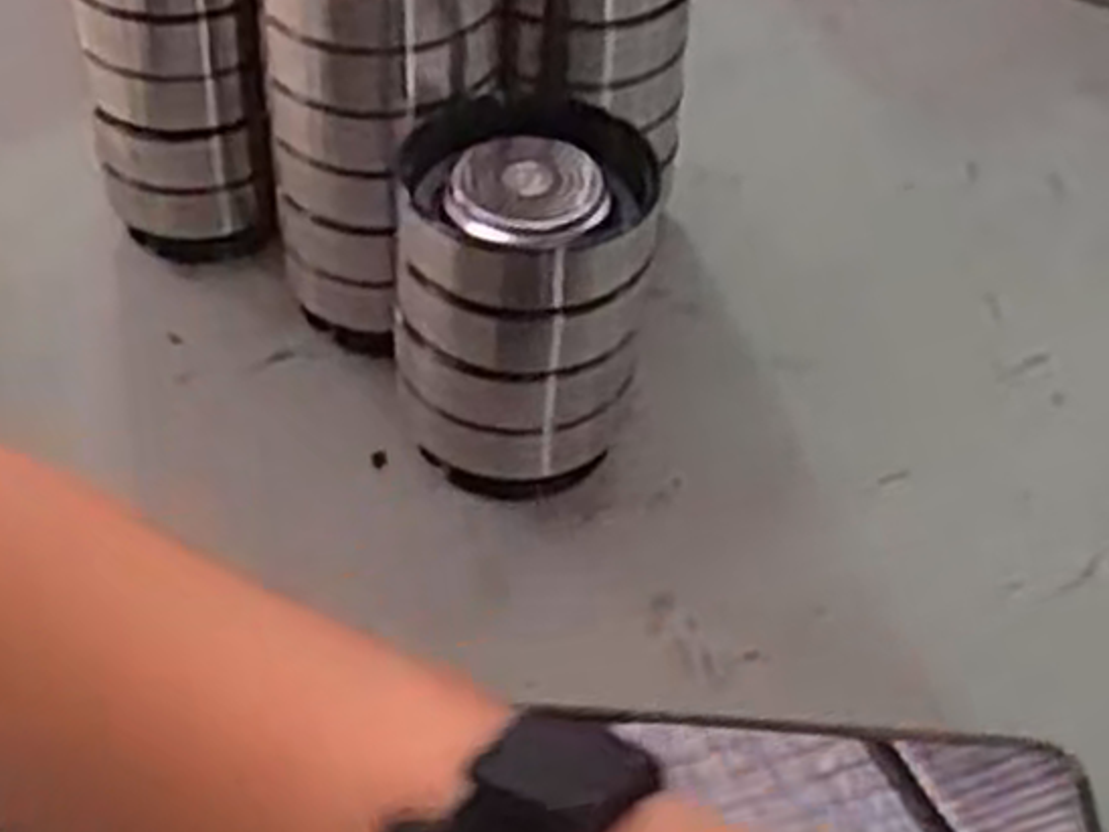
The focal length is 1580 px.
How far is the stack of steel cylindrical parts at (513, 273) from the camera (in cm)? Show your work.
Endpoints: (541, 98), (505, 500)
Actual size ~ 10.9 cm
Apparent size = sqrt((541 - 505)**2 + (500 - 98)**2) = 404 px
Depth = focal length * actual size / apparent size = 1580 * 10.9 / 404 = 42.6 cm
